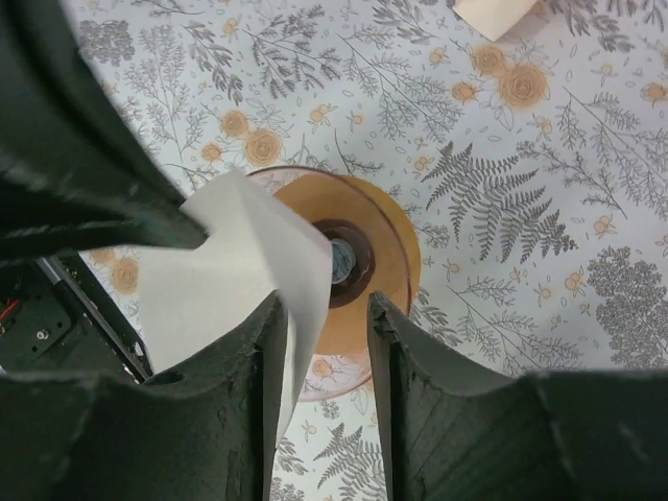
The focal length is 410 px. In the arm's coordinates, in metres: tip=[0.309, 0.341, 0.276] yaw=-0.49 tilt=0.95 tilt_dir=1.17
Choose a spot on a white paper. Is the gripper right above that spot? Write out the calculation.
White paper: at (198, 292)
Where the gripper would land: (351, 289)
Error right in the image: about -0.056 m
Error up in the image: about 0.003 m
Image right, in the arm's axes = (cos(yaw), sin(yaw)) = (cos(-0.49), sin(-0.49)) = (0.882, -0.471)
Image up, in the arm's axes = (-sin(yaw), cos(yaw)) = (0.471, 0.882)
Move = error right * image right + error up * image up = -0.056 * (0.882, -0.471) + 0.003 * (0.471, 0.882) = (-0.048, 0.029) m
Goal = tip + move = (0.309, 0.341) + (-0.048, 0.029) = (0.261, 0.370) m
Length of the move = sqrt((-0.048)^2 + 0.029^2) = 0.056 m
Lined up (within 0.02 m)? 0.056 >= 0.02, so no
